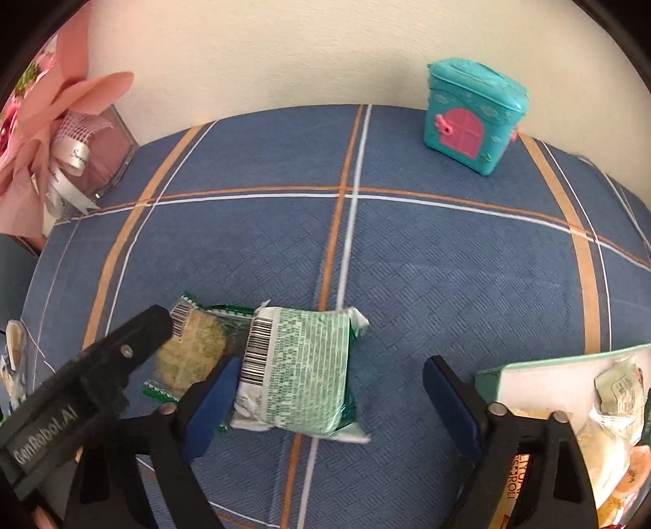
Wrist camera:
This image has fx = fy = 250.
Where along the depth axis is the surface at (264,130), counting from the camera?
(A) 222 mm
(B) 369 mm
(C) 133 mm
(A) 222 mm
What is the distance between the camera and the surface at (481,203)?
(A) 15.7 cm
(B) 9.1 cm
(A) 15.7 cm
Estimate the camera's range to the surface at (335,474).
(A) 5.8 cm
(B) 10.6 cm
(B) 10.6 cm
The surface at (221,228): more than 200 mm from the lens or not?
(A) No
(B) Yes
(A) No
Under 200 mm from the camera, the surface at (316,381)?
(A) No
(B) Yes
(B) Yes
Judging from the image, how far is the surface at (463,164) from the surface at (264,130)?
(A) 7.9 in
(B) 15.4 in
(A) 7.9 in
